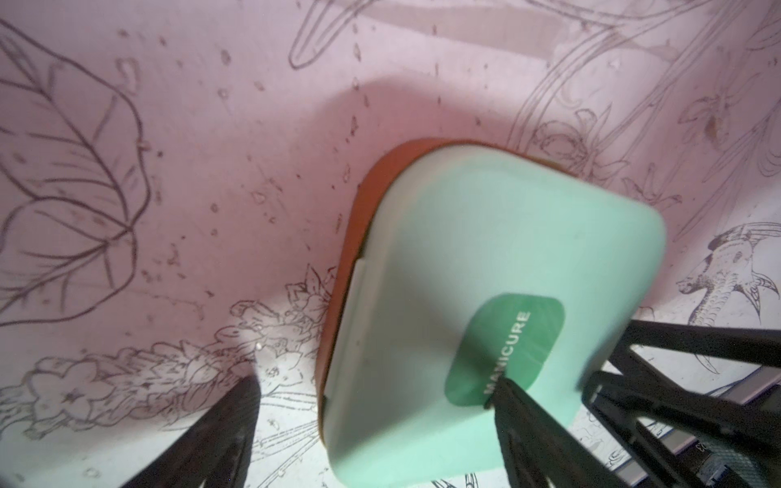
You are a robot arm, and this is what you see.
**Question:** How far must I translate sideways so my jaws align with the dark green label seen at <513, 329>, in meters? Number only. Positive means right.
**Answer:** +0.042

